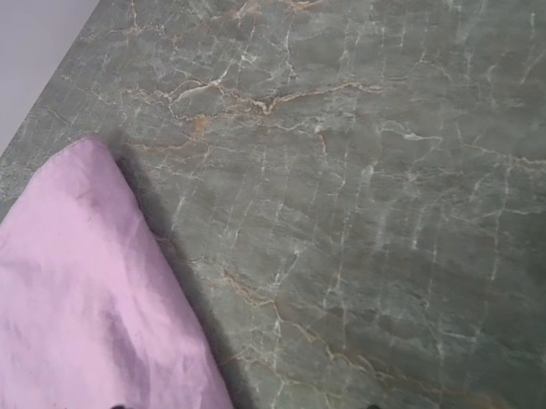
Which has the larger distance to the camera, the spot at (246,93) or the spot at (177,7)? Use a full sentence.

In terms of distance to the camera, between the spot at (246,93) and the spot at (177,7) the larger belongs to the spot at (177,7).

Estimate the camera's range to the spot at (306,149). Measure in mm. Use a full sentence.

The picture puts the spot at (306,149) at a depth of 183 millimetres.

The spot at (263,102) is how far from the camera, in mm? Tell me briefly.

The spot at (263,102) is at a depth of 208 millimetres.

